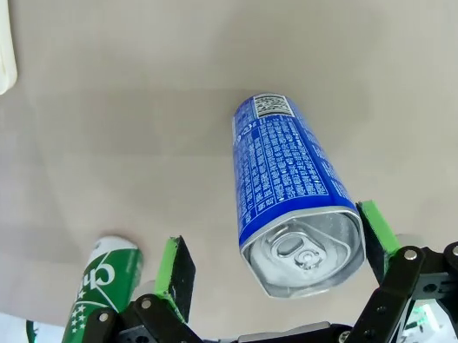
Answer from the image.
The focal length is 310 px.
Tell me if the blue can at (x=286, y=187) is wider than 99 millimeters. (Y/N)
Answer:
N
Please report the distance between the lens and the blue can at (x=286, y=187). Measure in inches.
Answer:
Roughly 5.0 inches from the viewpoint.
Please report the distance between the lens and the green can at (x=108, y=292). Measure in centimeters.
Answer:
Close to 20.7 centimeters.
